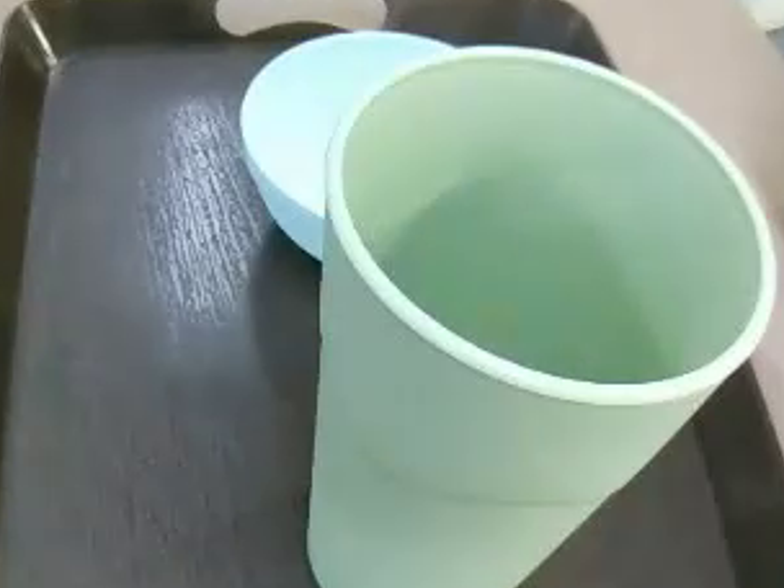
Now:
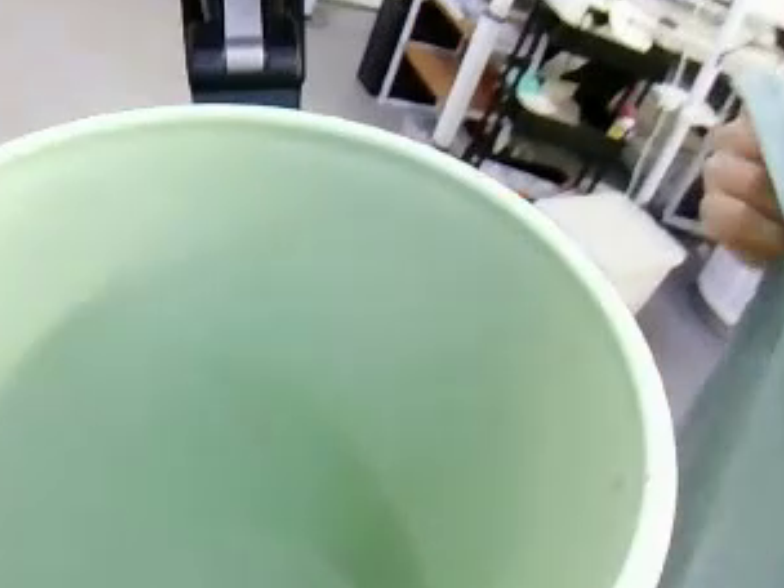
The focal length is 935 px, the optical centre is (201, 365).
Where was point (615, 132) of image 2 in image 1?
out of view
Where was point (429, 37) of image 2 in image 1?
out of view
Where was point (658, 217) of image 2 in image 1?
out of view
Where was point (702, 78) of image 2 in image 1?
out of view
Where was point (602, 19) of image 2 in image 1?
out of view
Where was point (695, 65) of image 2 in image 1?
out of view
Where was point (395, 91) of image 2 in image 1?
out of view
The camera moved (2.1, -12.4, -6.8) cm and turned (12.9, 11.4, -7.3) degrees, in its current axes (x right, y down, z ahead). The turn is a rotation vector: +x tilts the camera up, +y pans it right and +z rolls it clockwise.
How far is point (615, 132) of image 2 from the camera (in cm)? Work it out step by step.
Match in image 1: out of view, so can't triangulate
Estimated depth ≈ 243.3 cm
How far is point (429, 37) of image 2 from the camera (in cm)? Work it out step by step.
Match in image 1: out of view, so can't triangulate
Estimated depth ≈ 305.8 cm
